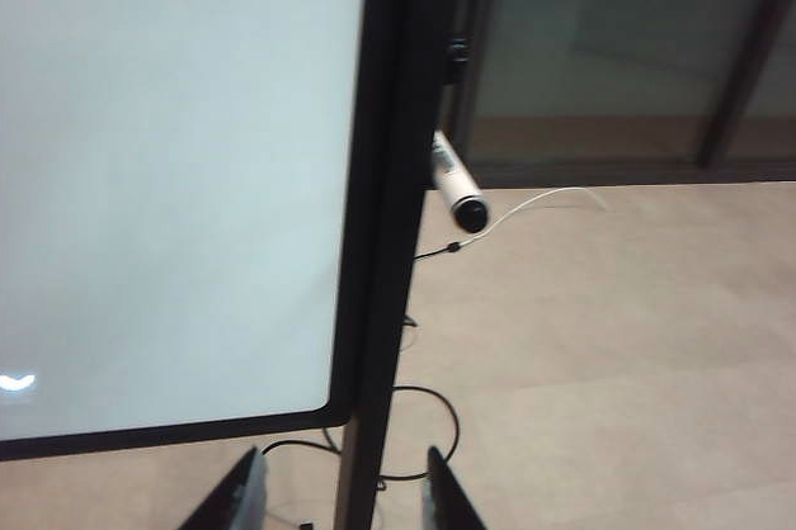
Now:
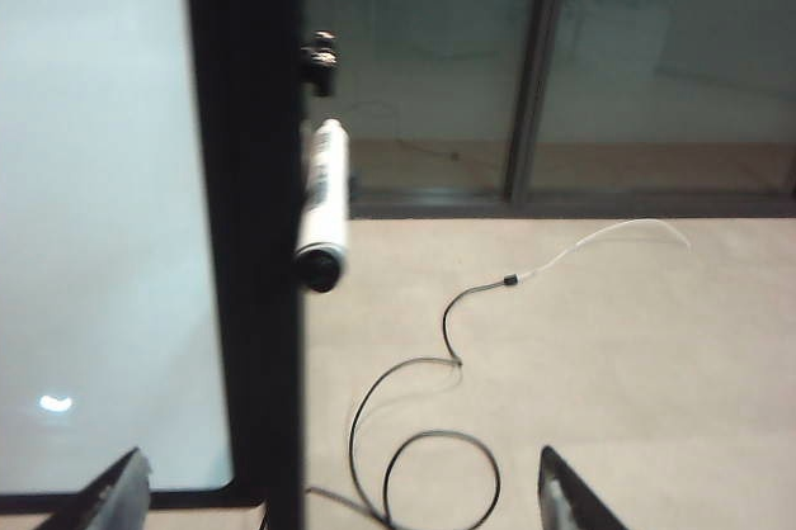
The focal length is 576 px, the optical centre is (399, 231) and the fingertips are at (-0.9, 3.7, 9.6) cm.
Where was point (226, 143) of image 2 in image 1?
[382, 124]
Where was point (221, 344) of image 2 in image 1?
[339, 288]
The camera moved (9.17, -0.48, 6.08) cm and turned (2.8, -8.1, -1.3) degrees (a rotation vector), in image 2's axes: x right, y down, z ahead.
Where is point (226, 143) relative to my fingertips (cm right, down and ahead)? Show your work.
Match in image 1: (382, 124)
Lens distortion: small
Without the rotation = (382, 124) rotated by (-2.8, 8.1, 1.3) degrees = (466, 153)
Parallax in x = 466 - 226 = 240 px
Pixels from centre = 466 - 399 = 67 px
Depth = (focal length * move right - pixels from centre * move ahead) / parallax = (576 * 9.17 - 67 * 6.08) / 240 = (5281.92 - 407.36) / 240 = 4874.56 / 240 = 20.3 cm
Right of the camera = (x - centre x) * depth / focal length = (226 - 399) * 20.3 / 576 = -6.1 cm
Down from the camera = (y - centre y) * depth / focal length = (143 - 231) * 20.3 / 576 = -3.1 cm
Offset = (right, down, depth) - fingertips = (-6.1, -3.1, 20.3) - (-0.9, 3.7, 9.6) = (-5.2, -6.8, 10.7) cm
Is that point where the fingertips would close? no
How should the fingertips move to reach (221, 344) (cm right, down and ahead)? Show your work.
Match in image 1: (339, 288)
Lens distortion: small
Without the rotation = (339, 288) rotated by (-2.8, 8.1, 1.3) degrees = (419, 316)
Parallax in x = 419 - 221 = 198 px
Pixels from centre = 419 - 399 = 20 px
Depth = (focal length * move right - pixels from centre * move ahead) / parallax = (576 * 9.17 - 20 * 6.08) / 198 = (5281.92 - 121.6) / 198 = 5160.32 / 198 = 26.1 cm
Right of the camera = (x - centre x) * depth / focal length = (221 - 399) * 26.1 / 576 = -8.1 cm
Down from the camera = (y - centre y) * depth / focal length = (344 - 231) * 26.1 / 576 = 5.1 cm
Offset = (right, down, depth) - fingertips = (-8.1, 5.1, 26.1) - (-0.9, 3.7, 9.6) = (-7.2, 1.4, 16.5) cm
Is that point where the fingertips would close? no
